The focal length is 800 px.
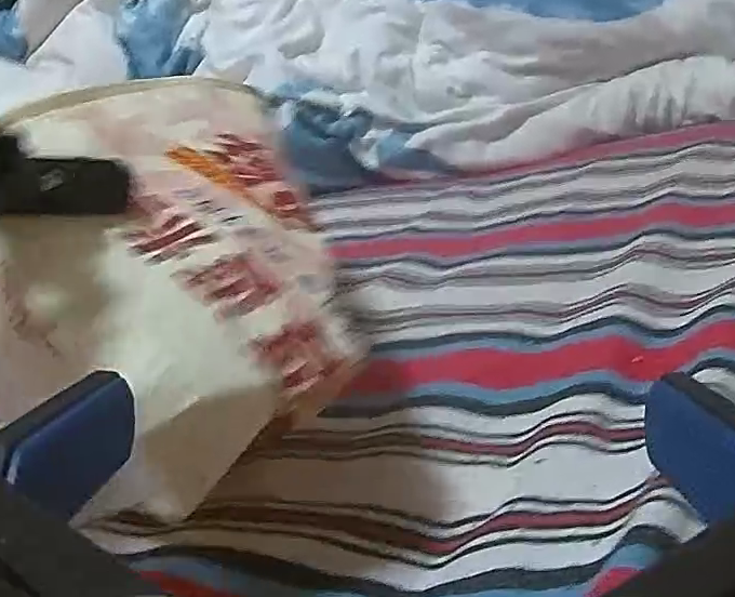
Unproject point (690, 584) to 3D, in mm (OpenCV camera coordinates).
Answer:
(28, 26, 65)

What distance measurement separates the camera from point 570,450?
1.001 ft

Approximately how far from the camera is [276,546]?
0.954 feet

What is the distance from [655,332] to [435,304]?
5.01 inches

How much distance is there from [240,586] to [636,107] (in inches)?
20.56

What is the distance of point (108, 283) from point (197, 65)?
58.0 centimetres

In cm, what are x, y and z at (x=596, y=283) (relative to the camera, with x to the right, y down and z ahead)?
(12.5, -0.7, 43.0)

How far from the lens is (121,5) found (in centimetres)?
76.8

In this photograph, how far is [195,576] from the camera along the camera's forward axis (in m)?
0.28

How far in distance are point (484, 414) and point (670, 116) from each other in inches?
15.91

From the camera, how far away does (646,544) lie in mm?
244

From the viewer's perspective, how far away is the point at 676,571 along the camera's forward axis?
67 mm

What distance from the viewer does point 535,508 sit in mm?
280

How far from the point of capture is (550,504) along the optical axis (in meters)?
0.28

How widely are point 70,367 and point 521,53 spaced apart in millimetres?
532

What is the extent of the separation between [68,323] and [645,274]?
316mm

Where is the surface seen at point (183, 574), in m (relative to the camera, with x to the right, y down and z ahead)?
(-0.068, 0.104, 0.282)

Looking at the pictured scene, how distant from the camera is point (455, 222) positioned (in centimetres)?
55.7
